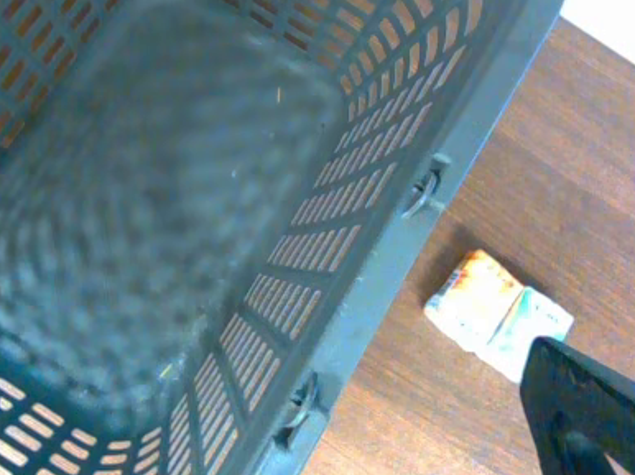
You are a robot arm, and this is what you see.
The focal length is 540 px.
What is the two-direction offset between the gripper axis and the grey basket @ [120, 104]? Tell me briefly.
You'd move 0.129m to the left and 0.076m down.

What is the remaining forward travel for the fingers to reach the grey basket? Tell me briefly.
Close to 0.391m.

